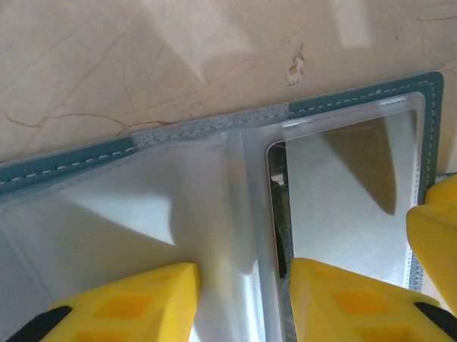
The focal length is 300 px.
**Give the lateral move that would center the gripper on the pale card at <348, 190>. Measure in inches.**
right 1.4in

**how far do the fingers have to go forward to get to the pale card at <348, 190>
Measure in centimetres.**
1.7cm

